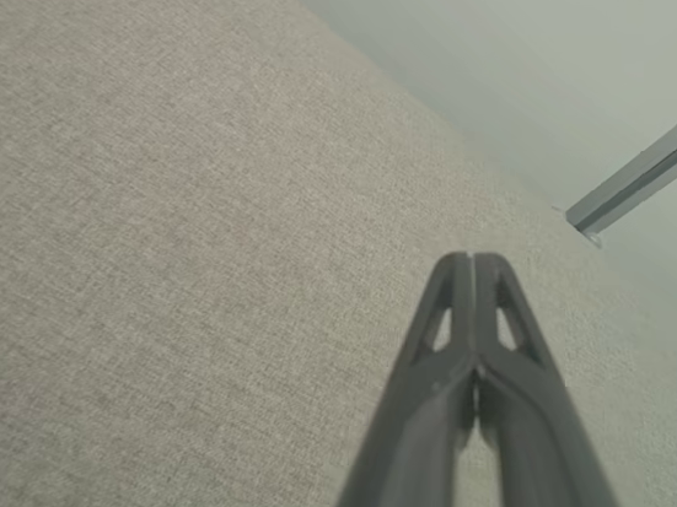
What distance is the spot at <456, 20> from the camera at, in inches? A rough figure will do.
The spot at <456, 20> sits about 26 inches away.
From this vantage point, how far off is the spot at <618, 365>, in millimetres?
About 361 millimetres from the camera.
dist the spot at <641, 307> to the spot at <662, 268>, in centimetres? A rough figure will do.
My estimate is 43 centimetres.
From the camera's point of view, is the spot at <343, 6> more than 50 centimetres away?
Yes.
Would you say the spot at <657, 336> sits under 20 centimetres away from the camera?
No.
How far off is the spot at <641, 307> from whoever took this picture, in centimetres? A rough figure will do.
The spot at <641, 307> sits about 45 centimetres away.
